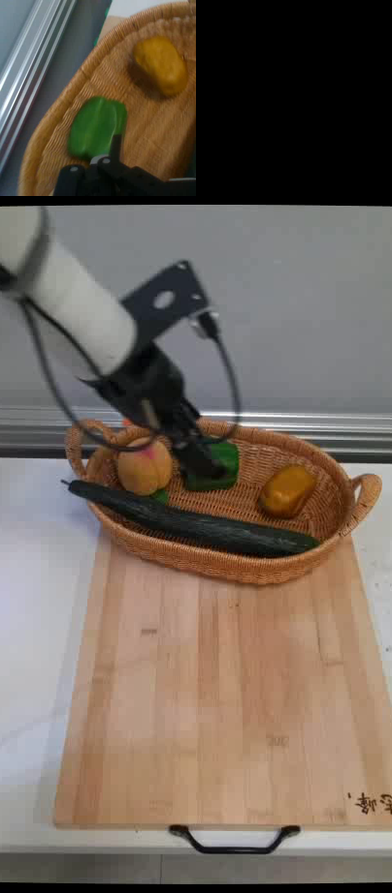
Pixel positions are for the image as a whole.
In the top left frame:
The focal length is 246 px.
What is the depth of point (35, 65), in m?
0.397
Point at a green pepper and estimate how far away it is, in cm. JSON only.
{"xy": [96, 127], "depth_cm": 30.2}
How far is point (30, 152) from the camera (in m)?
0.294
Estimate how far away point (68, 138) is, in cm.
31.2
